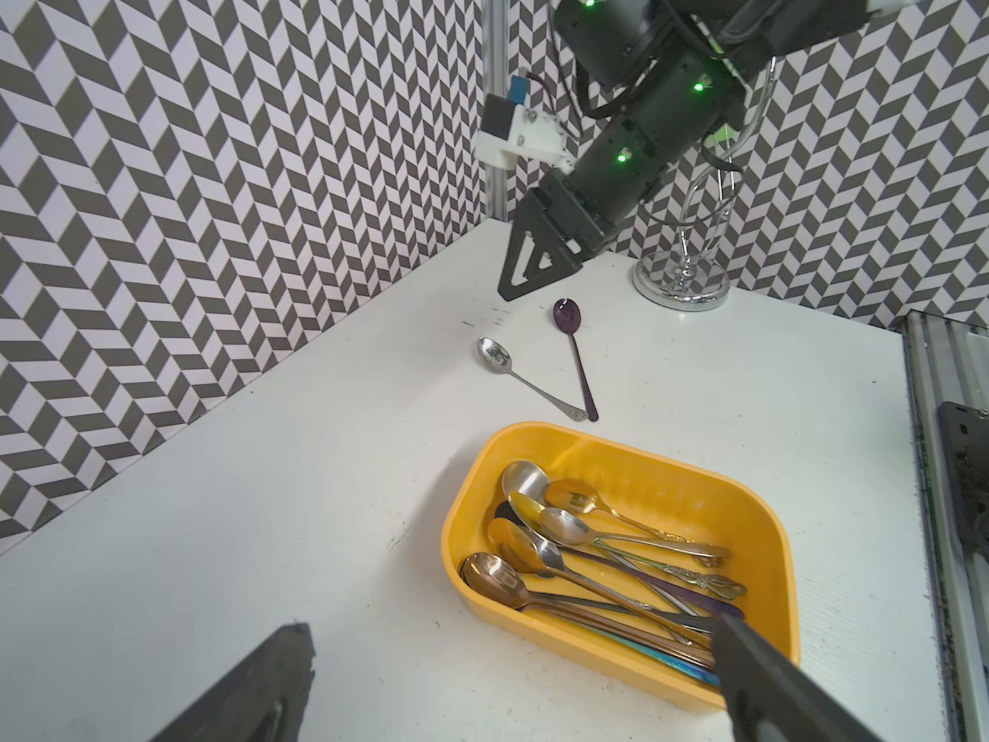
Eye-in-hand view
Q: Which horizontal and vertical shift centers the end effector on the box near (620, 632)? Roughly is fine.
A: Right: 11 centimetres and down: 21 centimetres.
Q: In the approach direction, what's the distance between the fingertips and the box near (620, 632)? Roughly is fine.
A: 14 centimetres.
